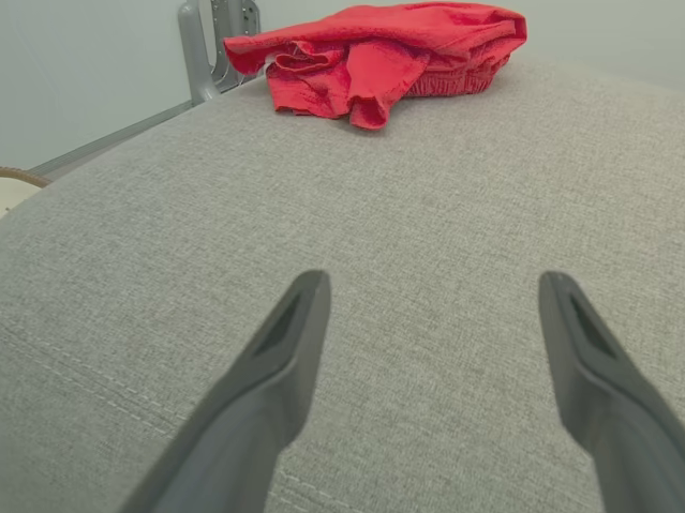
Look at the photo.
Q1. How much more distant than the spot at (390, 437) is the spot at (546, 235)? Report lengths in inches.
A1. 2.5 inches behind.

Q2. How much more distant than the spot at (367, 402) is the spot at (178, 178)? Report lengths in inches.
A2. 4.0 inches behind.

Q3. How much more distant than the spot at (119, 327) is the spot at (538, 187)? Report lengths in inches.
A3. 2.0 inches behind.

